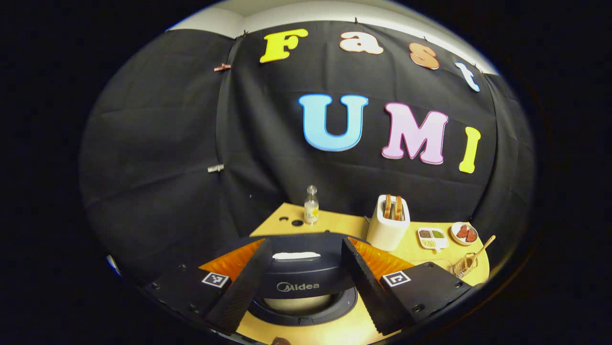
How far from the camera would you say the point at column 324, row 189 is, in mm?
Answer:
750mm
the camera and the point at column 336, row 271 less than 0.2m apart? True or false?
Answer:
True
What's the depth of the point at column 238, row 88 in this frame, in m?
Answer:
0.706m
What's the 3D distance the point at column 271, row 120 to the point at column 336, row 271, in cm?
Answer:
77.7cm
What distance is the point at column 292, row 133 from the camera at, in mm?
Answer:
729mm
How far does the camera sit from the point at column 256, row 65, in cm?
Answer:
65.8cm
